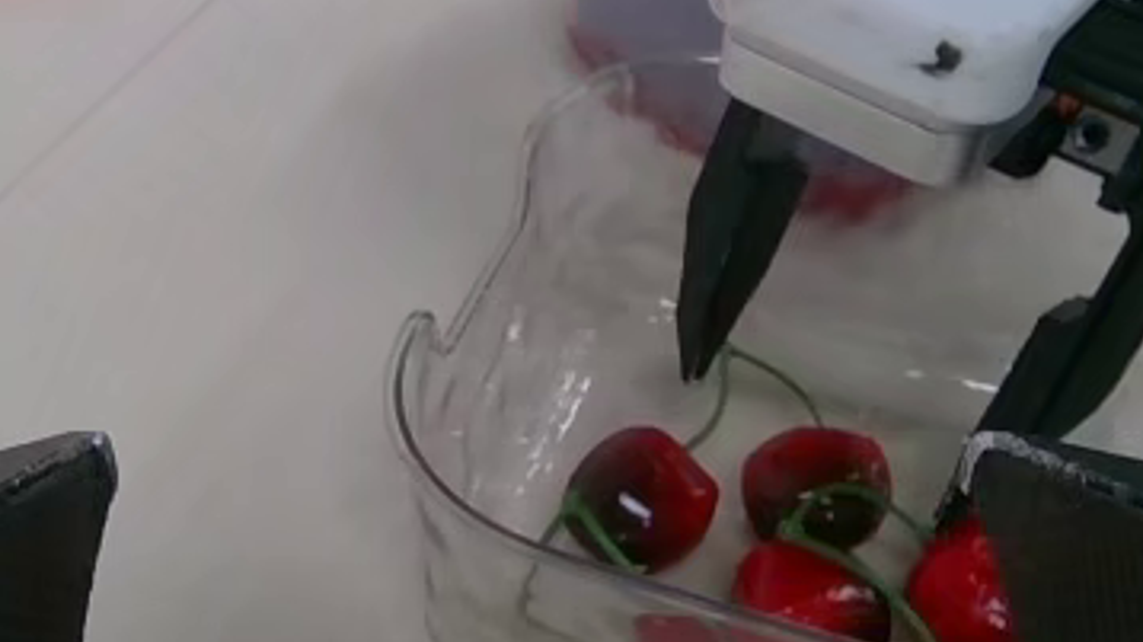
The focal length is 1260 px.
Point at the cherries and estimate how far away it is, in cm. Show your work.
Position in the image: (646, 493)
Edges: (585, 461), (697, 545)
Size in pixels = sqrt((697 - 585)^2 + (545 - 461)^2) = 140 px
True size: about 2.9 cm
Depth = focal length * true size / size in pixels = 1260 * 2.9 / 140 = 26.1 cm
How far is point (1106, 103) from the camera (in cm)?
16.6
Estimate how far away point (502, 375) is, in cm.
31.0
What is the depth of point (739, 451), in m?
0.293
